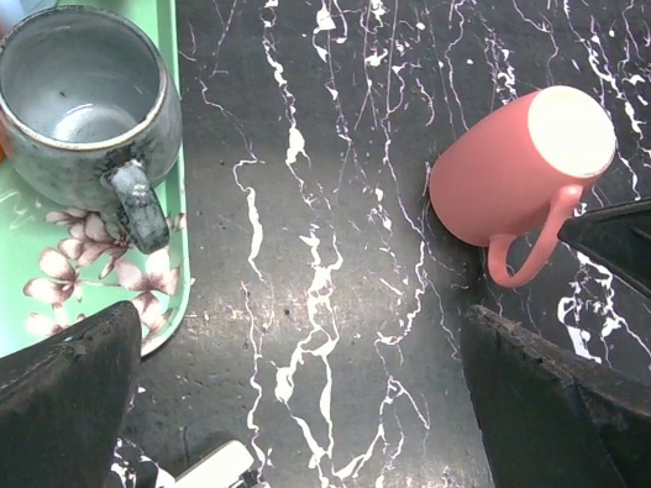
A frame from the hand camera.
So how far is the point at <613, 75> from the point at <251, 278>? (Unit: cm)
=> 37 cm
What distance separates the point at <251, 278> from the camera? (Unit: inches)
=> 13 in
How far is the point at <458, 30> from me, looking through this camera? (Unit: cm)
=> 44 cm
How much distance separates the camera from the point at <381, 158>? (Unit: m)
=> 0.39 m
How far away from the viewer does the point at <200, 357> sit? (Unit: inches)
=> 13 in
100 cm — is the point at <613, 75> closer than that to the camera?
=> yes
